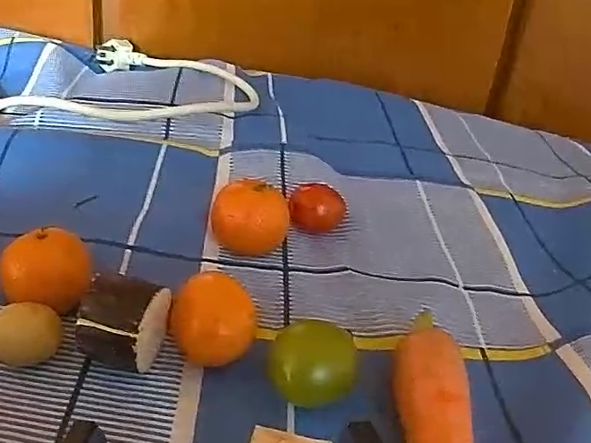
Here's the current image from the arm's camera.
**Is the green fruit at pixel (314, 357) small enough across to fit a 0.01 meters opening?**
nope

**The carrot at pixel (428, 373) or the red tomato at pixel (319, 208): which one is farther away from the camera?**
the red tomato

**Say the depth of the green fruit at pixel (314, 357).**
0.191 meters

